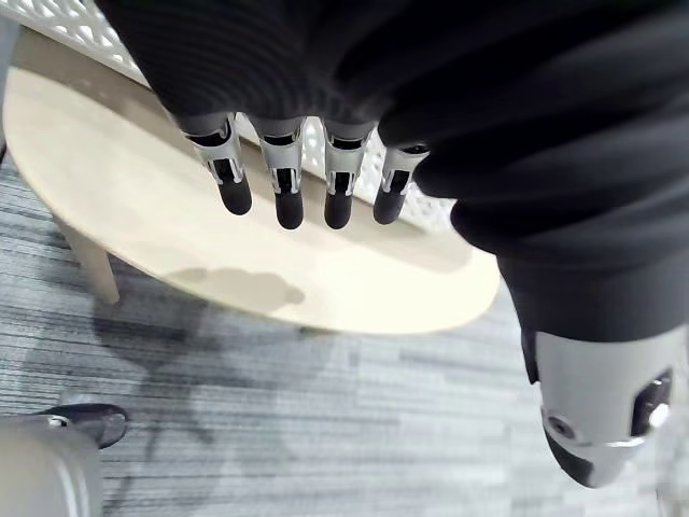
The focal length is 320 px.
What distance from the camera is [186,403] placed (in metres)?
0.566

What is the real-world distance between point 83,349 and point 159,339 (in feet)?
0.348

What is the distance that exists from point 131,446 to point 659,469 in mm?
1588

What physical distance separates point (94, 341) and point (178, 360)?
128 mm

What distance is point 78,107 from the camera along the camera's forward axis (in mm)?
197

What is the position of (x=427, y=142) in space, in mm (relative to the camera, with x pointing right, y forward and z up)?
(14, 62, 24)

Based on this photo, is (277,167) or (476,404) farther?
(476,404)

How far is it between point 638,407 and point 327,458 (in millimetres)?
698

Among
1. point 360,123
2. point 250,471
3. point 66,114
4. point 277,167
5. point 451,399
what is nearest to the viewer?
point 360,123

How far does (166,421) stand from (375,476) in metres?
0.428

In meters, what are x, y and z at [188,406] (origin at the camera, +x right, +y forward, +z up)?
(-0.284, 0.566, -0.237)

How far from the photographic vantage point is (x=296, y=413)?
0.643 metres

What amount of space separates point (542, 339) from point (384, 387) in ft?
2.359

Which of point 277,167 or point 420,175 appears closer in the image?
point 420,175

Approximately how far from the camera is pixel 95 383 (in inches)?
20.49

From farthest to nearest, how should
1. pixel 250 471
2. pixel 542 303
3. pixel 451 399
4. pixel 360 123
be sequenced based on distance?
1. pixel 451 399
2. pixel 250 471
3. pixel 360 123
4. pixel 542 303

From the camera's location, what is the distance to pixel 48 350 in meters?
0.505

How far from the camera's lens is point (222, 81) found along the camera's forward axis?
7.2cm

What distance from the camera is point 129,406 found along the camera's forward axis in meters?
0.532

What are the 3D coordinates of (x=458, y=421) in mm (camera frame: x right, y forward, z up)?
(259, 807, -376)

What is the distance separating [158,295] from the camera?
0.580 metres

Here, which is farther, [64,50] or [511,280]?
[64,50]

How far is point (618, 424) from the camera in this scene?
0.065 meters
